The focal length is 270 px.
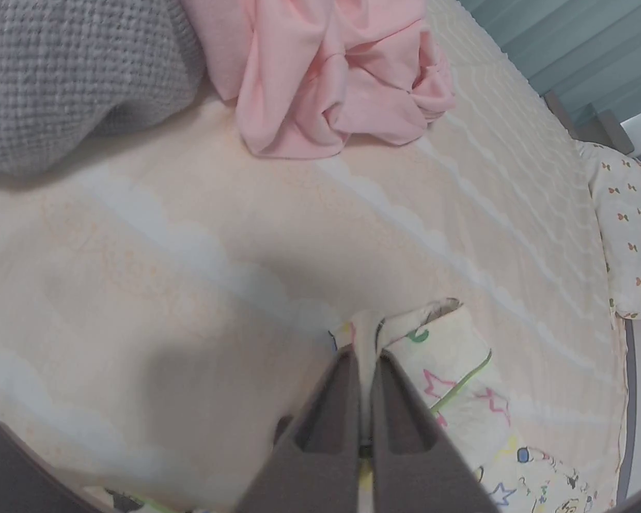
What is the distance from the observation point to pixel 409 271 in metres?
0.147

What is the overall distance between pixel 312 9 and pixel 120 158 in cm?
9.6

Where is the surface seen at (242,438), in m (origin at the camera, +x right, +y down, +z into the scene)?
(-0.031, 0.069, 0.092)

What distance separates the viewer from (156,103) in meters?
0.074

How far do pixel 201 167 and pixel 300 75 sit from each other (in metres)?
0.056

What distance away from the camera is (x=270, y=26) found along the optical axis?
0.078 metres

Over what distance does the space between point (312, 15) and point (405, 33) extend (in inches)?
2.77

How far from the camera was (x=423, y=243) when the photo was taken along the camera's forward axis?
15.7 centimetres

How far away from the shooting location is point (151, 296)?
0.297ft

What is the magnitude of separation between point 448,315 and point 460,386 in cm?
3.7

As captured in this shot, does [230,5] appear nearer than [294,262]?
Yes

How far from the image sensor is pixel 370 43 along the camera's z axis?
11.3 centimetres

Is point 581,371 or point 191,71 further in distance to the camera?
point 581,371

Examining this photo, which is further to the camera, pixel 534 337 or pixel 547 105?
pixel 547 105

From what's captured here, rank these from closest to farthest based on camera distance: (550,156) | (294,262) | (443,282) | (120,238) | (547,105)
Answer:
1. (120,238)
2. (294,262)
3. (443,282)
4. (550,156)
5. (547,105)

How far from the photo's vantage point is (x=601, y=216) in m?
0.507

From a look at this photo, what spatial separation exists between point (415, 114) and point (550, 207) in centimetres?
33.5

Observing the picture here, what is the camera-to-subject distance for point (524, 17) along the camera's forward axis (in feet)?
1.989

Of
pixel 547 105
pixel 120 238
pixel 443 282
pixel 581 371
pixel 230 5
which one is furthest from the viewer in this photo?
pixel 547 105

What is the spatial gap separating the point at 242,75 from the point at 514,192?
0.989 feet

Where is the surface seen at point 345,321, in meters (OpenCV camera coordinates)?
(0.011, 0.030, 0.123)

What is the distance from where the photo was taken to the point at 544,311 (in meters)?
0.224

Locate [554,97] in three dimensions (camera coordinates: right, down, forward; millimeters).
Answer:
(1114, -731, 831)
